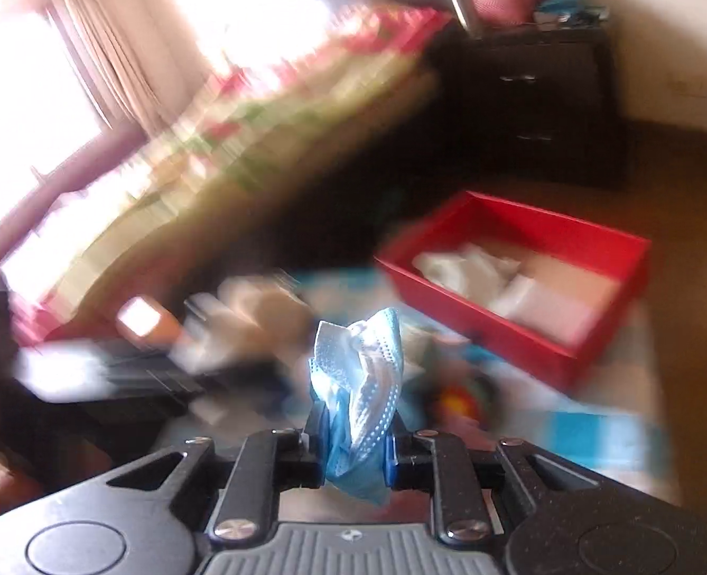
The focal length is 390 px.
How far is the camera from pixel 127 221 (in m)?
0.719

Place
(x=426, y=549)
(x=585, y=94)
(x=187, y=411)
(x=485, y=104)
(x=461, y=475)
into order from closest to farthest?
(x=426, y=549) < (x=461, y=475) < (x=187, y=411) < (x=585, y=94) < (x=485, y=104)

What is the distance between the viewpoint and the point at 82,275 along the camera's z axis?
1.878 ft

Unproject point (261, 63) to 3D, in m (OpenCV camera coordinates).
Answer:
(-0.387, -0.961, 1.456)

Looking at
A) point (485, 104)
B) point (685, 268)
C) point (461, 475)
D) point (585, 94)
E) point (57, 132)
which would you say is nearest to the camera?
point (461, 475)

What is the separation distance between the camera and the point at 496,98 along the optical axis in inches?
37.38

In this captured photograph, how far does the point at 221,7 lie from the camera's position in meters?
1.823

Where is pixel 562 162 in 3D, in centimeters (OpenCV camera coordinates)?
(57.2, -35.5, 94.1)

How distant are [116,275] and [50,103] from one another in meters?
2.687

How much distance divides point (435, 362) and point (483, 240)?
0.240 meters

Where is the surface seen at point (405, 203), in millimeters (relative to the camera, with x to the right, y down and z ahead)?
(168, -272, 1256)

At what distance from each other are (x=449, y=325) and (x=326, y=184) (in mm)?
553

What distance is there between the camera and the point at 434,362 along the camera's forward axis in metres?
0.356

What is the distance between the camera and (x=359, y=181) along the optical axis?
0.933 meters

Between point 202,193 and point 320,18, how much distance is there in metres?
1.252

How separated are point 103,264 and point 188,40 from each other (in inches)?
99.22

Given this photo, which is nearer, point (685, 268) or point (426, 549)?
point (426, 549)

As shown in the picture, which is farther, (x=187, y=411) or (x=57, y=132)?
(x=57, y=132)

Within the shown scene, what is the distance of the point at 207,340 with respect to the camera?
18.9cm

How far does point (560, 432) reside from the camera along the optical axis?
0.278 metres

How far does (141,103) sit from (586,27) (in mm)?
2798

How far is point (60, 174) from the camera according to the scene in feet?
7.096

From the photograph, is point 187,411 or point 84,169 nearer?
point 187,411
